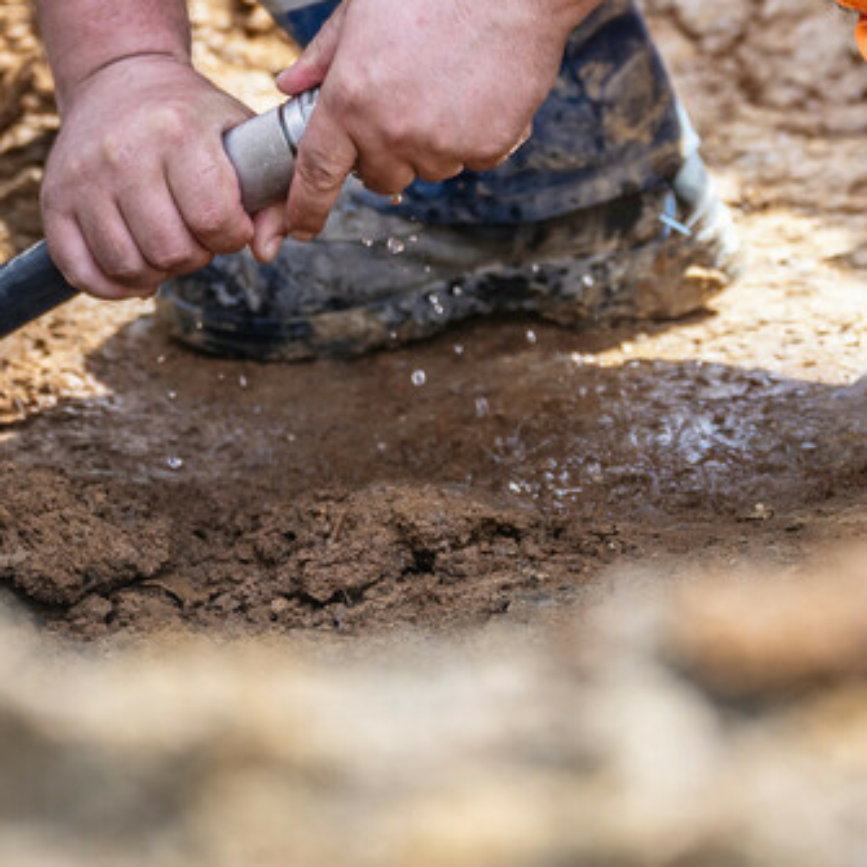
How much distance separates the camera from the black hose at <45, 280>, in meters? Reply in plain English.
From the lens, the black hose at <45, 280> is about 1.27 m away.
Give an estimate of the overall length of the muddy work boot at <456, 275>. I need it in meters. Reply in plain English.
Physically, the muddy work boot at <456, 275> is about 0.34 m in length.
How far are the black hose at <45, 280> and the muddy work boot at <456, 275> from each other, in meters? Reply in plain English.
The straight-line distance between the black hose at <45, 280> and the muddy work boot at <456, 275> is 0.33 m.
